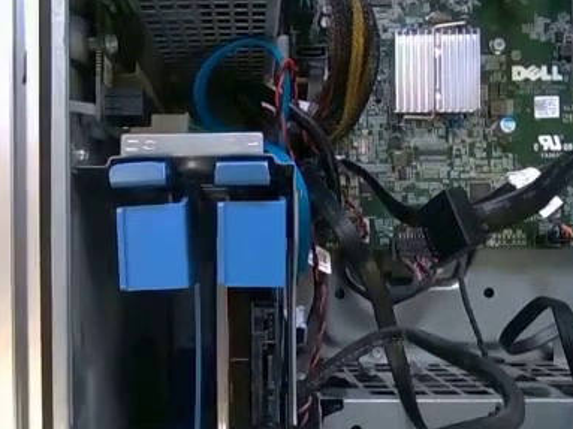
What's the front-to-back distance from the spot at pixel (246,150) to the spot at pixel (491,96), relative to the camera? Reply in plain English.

Roughly 5.7 inches farther from the camera.

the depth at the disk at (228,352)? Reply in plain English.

Estimated at 7.2 inches.

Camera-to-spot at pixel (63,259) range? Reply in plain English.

Somewhere near 6.6 inches.

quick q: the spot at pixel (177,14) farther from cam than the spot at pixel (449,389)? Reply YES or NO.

NO.

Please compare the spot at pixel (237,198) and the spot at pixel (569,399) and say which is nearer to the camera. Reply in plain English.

The spot at pixel (237,198) is nearer.

